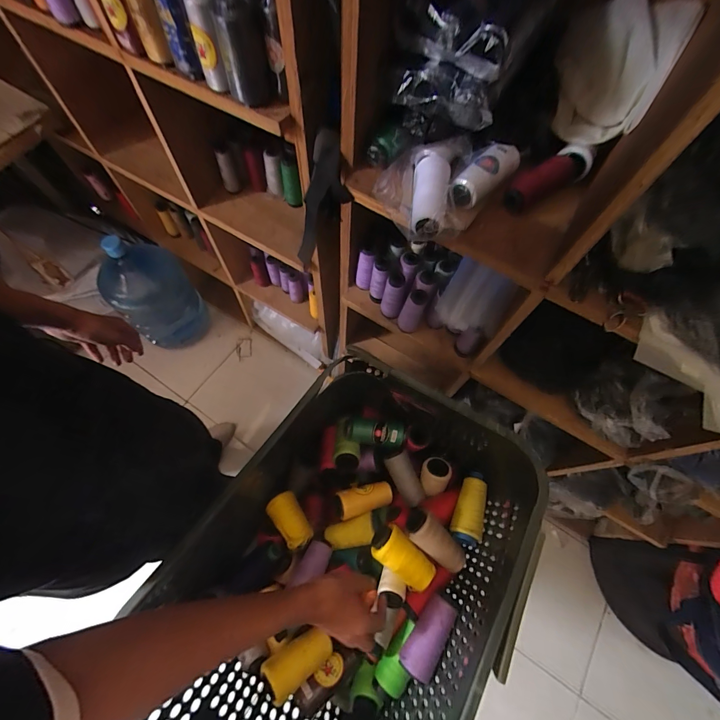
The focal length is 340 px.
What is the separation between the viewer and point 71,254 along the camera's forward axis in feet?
3.835

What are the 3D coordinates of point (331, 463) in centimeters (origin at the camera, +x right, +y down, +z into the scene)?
(-5.4, 19.6, 64.5)

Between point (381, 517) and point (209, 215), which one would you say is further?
point (209, 215)

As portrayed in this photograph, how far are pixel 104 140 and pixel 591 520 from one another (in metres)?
1.707

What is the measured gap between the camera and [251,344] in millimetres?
1418

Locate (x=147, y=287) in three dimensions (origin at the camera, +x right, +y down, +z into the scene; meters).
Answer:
(-0.707, -0.241, 1.132)

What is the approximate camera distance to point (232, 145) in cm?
75.7

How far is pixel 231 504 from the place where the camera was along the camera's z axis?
631 millimetres

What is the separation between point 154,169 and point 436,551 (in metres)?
1.030

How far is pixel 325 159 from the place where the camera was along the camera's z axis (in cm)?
53.6

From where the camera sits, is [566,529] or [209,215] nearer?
[209,215]

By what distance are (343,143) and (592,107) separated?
1.143 ft

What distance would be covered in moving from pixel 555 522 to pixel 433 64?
1321mm

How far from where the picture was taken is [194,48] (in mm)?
471

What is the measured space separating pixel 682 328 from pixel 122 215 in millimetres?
1532

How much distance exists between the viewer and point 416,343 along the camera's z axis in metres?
0.749

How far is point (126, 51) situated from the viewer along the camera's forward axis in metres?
0.535

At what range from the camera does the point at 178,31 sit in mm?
462

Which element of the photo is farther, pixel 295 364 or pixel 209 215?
pixel 295 364

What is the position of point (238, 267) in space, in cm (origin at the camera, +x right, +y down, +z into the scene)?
(-39.0, -29.8, 109.2)

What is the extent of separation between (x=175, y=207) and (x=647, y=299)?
1210mm

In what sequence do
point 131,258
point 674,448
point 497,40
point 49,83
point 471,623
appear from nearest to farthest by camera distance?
point 497,40
point 471,623
point 674,448
point 49,83
point 131,258

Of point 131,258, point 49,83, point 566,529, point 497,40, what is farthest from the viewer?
point 566,529
